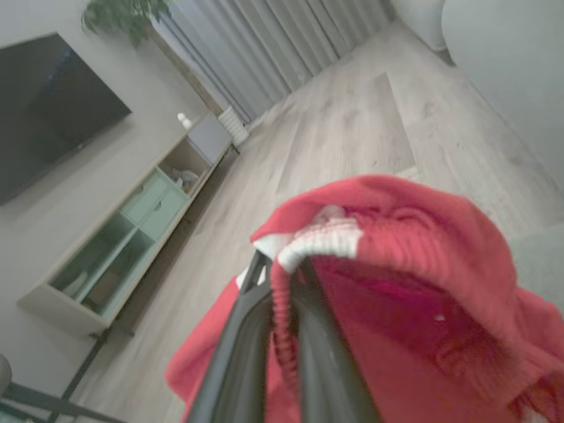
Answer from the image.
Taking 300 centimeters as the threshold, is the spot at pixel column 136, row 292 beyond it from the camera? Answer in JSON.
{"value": false}
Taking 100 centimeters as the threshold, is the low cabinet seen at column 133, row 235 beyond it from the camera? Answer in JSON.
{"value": true}
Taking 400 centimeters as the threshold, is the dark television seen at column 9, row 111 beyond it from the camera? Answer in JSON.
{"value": false}
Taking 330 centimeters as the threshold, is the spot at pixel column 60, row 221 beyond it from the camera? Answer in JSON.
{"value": false}
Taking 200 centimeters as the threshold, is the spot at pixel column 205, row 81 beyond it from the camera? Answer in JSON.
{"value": true}
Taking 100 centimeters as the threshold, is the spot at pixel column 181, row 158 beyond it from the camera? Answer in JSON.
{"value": true}
